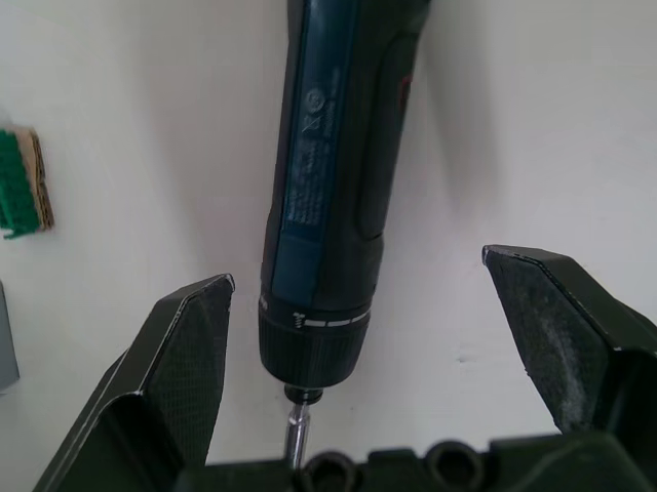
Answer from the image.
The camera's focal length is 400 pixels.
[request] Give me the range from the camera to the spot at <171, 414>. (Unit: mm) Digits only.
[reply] 66
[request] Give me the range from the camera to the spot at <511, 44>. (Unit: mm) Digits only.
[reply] 124
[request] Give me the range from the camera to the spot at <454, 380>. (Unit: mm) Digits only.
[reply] 153
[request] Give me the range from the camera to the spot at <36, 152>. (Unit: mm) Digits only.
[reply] 183
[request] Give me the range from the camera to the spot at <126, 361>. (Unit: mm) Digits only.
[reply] 66
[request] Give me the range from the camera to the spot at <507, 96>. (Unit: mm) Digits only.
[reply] 128
